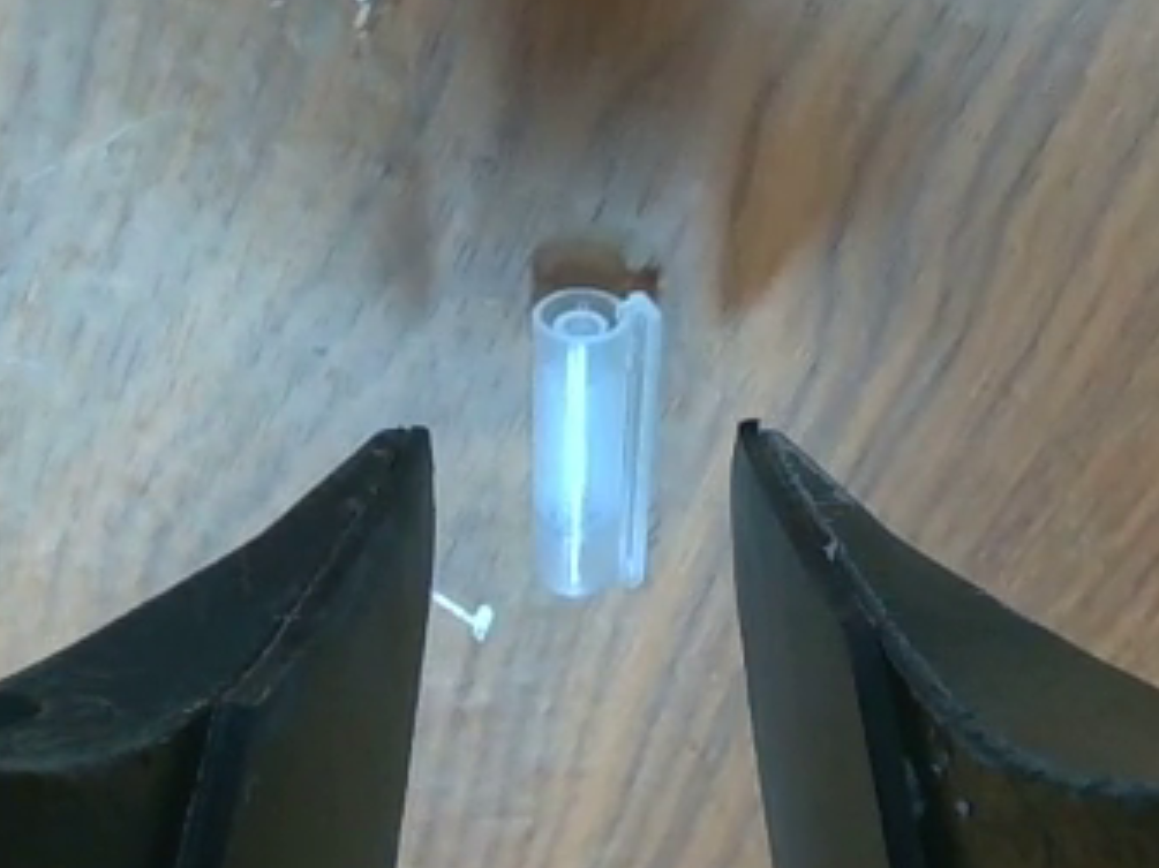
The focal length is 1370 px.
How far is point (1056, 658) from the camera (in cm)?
8.6
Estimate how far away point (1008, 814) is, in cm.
5.6
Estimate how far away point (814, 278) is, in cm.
16.2
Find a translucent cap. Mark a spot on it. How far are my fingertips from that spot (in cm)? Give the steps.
Where the fingertips would meet: pixel (578, 462), depth ~ 14.9 cm
Translucent cap: pixel (600, 344), depth ~ 16.1 cm
Ahead = object depth - fingertip depth = 16.1 - 14.9 = 1.2 cm
Right of the fingertips ~ 0.2 cm
Down from the fingertips ~ -1.2 cm
Total distance = sqrt(ahead**2 + right**2 + down**2) = sqrt(1.2**2 + 0.2**2 + (-1.2)**2) = 1.7 cm
